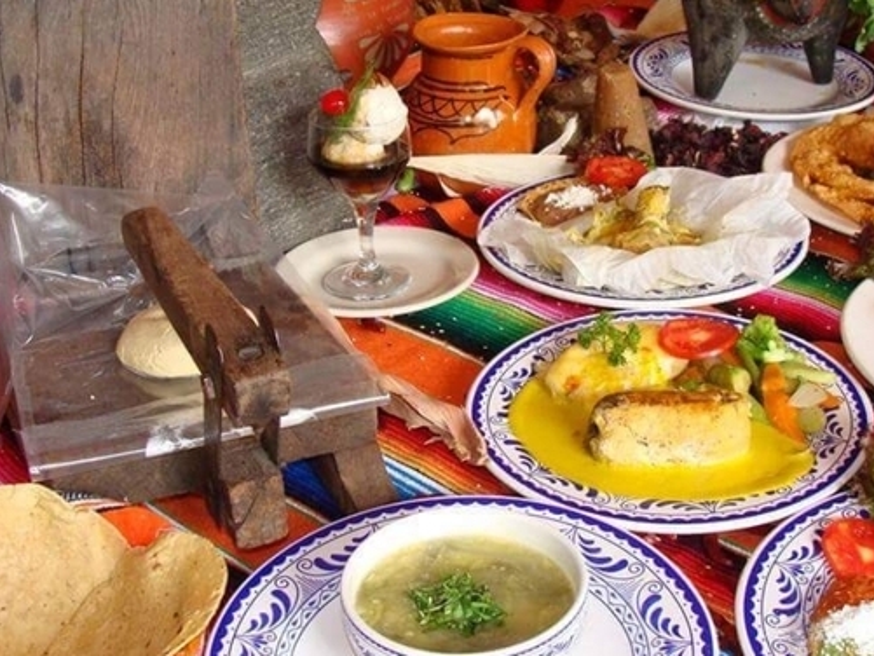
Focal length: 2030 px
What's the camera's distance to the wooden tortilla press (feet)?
3.7
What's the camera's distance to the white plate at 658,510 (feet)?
4.2
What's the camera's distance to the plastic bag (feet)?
4.7
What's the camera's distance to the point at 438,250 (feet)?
5.5
